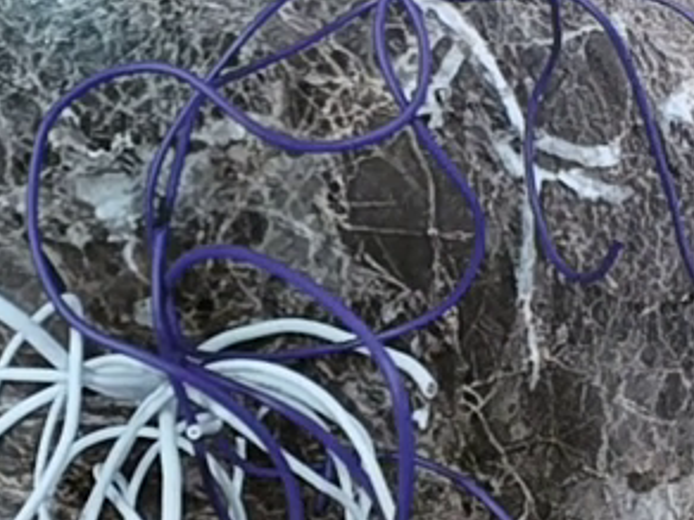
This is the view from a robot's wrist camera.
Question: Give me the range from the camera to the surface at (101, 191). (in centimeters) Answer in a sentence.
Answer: The surface at (101, 191) has a depth from the camera of 15.8 cm.

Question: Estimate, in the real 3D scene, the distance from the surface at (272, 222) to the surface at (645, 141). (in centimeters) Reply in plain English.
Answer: Straight-line distance, the surface at (272, 222) to the surface at (645, 141): 9.2 cm.

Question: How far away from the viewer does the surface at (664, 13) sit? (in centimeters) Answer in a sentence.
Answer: The range from the camera to the surface at (664, 13) is 19.2 cm.

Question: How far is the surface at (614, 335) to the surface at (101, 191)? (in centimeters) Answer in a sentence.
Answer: distance from the surface at (614, 335) to the surface at (101, 191) is roughly 11.6 cm

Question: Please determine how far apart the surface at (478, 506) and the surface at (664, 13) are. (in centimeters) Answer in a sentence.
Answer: The segment joining the surface at (478, 506) and the surface at (664, 13) has a length of 12.7 cm.

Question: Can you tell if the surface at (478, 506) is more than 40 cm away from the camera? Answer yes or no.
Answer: no

